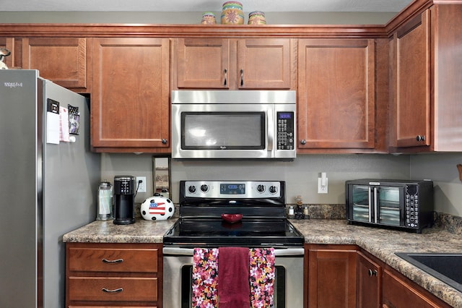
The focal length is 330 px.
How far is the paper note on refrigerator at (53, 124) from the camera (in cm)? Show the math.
Opposite edges: (53, 99), (52, 144)
Actual span ~ 24.4 cm
Span in pixels = sqrt((53 - 52)**2 + (144 - 99)**2) = 45 px
Depth = focal length * actual span / span in pixels = 330 * 24.4 / 45 = 178.9 cm
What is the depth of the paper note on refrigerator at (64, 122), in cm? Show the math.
Opposite edges: (64, 107), (64, 141)
Actual span ~ 20.1 cm
Span in pixels = 141 - 107 = 34 px
Depth = focal length * actual span / span in pixels = 330 * 20.1 / 34 = 195.1 cm
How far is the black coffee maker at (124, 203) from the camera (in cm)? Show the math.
Opposite edges: (124, 175), (124, 224)
Actual span ~ 33.2 cm
Span in pixels = 224 - 175 = 49 px
Depth = focal length * actual span / span in pixels = 330 * 33.2 / 49 = 223.6 cm
